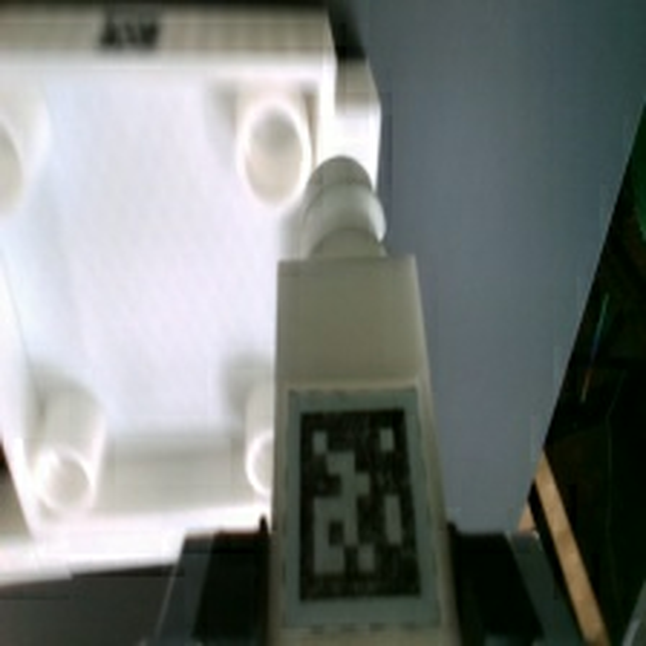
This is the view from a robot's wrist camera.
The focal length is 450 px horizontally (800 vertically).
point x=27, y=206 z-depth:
21.9 cm
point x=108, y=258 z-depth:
23.8 cm
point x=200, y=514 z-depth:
29.3 cm
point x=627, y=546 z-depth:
108.6 cm
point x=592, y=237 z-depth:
27.4 cm
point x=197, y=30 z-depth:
20.1 cm
